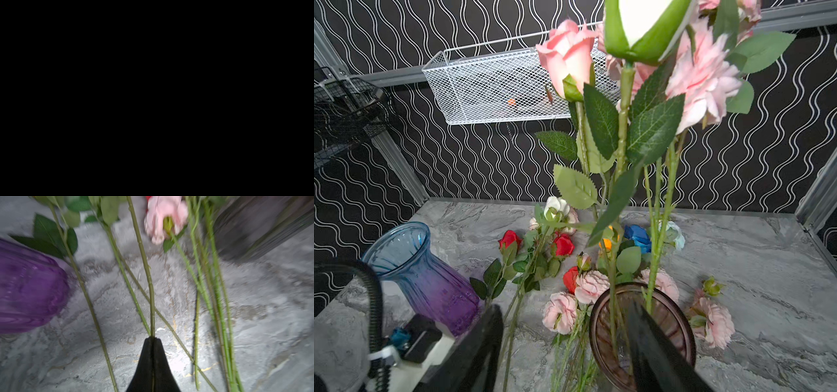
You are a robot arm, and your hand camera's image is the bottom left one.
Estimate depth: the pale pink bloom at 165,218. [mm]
Maybe 181 millimeters.

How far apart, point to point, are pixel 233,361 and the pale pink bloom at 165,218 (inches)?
I get 9.5 inches.

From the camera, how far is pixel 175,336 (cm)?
18.7 centimeters or so.

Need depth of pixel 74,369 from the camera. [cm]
Approximately 16.4 centimeters.

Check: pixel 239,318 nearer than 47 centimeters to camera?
Yep.

